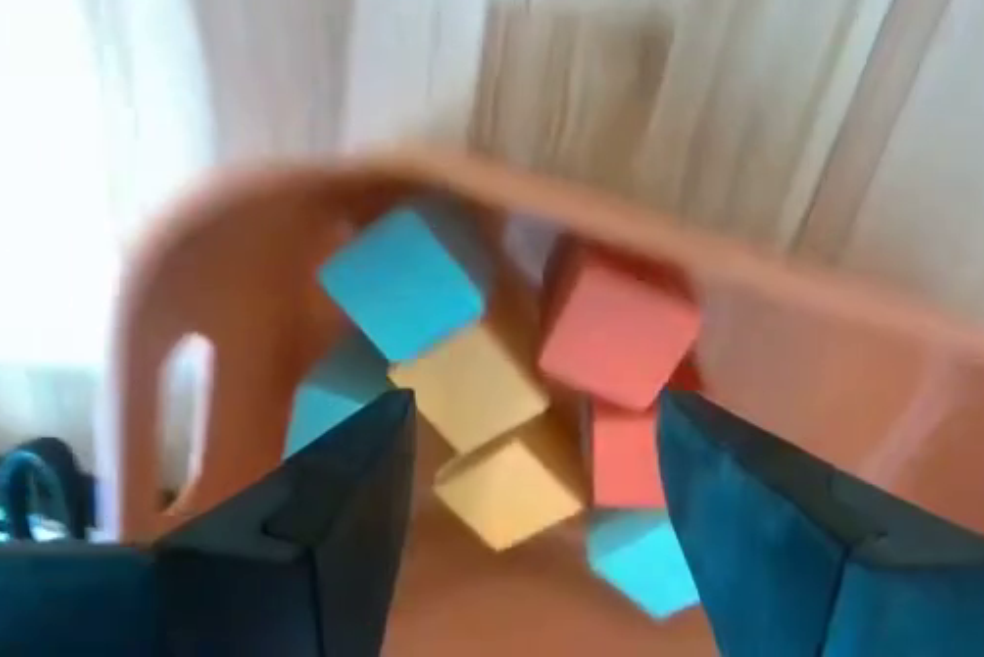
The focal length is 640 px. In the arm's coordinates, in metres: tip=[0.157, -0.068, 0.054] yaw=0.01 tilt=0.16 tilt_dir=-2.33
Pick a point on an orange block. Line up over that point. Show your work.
Orange block: pixel (622, 316)
Where the gripper would land: (550, 295)
Offset right in the picture: about 0.017 m
Offset up in the picture: about -0.001 m
Picture right, in the arm's axes = (cos(yaw), sin(yaw)) = (cos(0.01), sin(0.01)) = (1.000, 0.010)
Picture up, in the arm's axes = (-sin(yaw), cos(yaw)) = (-0.010, 1.000)
Move = offset right * picture right + offset up * picture up = 0.017 * (1.000, 0.010) + (-0.001) * (-0.010, 1.000) = (0.017, -0.001) m
Goal = tip + move = (0.157, -0.068) + (0.017, -0.001) = (0.174, -0.069) m
Length of the move = sqrt(0.017^2 + (-0.001)^2) = 0.017 m
Lined up to begin with (within 0.02 m)? 0.017 < 0.02, so yes
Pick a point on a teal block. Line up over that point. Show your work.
Teal block: pixel (639, 565)
Where the gripper would land: (550, 295)
Offset right in the picture: about 0.029 m
Offset up in the picture: about -0.079 m
Picture right, in the arm's axes = (cos(yaw), sin(yaw)) = (cos(0.01), sin(0.01)) = (1.000, 0.010)
Picture up, in the arm's axes = (-sin(yaw), cos(yaw)) = (-0.010, 1.000)
Move = offset right * picture right + offset up * picture up = 0.029 * (1.000, 0.010) + (-0.079) * (-0.010, 1.000) = (0.030, -0.079) m
Goal = tip + move = (0.157, -0.068) + (0.030, -0.079) = (0.187, -0.147) m
Length of the move = sqrt(0.030^2 + (-0.079)^2) = 0.085 m
Lined up to begin with (within 0.02 m)? 0.085 >= 0.02, so no
